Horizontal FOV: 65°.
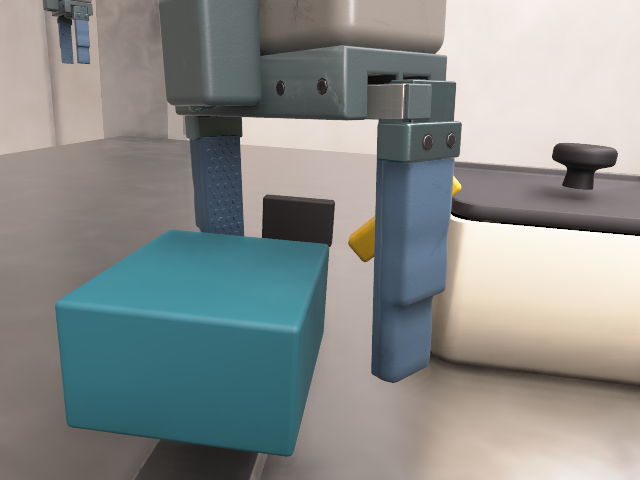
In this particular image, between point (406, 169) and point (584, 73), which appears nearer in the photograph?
point (406, 169)

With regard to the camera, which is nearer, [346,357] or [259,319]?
[259,319]

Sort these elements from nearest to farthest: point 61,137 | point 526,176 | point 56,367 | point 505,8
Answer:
1. point 56,367
2. point 526,176
3. point 505,8
4. point 61,137

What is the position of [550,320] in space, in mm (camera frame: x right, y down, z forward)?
(115, 40, 251)

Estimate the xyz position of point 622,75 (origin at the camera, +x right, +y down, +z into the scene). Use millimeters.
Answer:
(1147, -624, 1898)

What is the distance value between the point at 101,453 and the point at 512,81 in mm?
2068

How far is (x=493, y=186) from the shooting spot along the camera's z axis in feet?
1.101

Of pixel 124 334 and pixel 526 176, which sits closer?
pixel 124 334

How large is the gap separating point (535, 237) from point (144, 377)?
0.186 meters

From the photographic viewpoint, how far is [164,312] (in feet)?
0.450

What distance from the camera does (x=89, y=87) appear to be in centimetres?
215.6

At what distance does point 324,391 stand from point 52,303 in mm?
186

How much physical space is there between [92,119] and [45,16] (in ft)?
1.462

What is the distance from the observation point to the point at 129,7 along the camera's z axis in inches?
45.53

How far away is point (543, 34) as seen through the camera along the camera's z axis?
189.1cm

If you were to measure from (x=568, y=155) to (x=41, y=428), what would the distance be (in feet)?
1.008

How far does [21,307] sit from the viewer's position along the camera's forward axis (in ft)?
0.993

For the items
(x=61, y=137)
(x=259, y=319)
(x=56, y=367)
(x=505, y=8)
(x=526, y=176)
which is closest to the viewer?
(x=259, y=319)

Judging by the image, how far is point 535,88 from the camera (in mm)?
1946

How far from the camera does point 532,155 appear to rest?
201.6 centimetres

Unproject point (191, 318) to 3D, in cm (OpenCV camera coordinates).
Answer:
(-3.5, 2.1, 13.6)

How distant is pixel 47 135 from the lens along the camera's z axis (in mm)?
2181

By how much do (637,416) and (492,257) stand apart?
0.322ft
